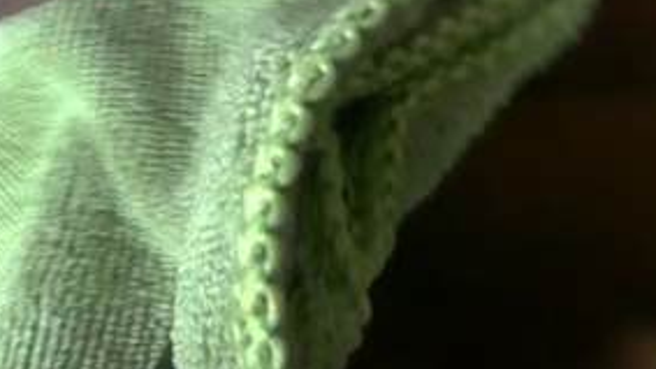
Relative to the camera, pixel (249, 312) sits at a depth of 73 mm.
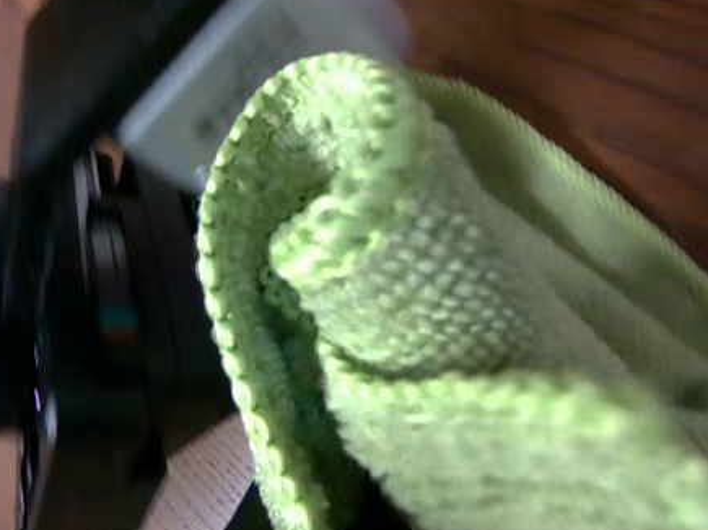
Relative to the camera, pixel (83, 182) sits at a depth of 105 mm.
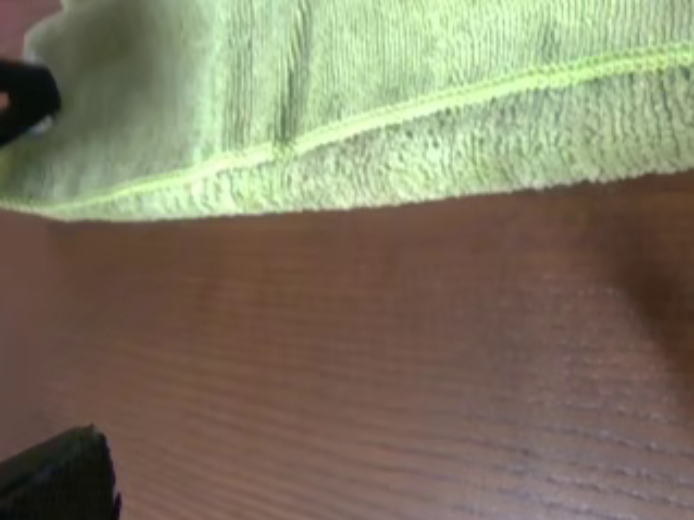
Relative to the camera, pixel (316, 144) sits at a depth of 201 mm.
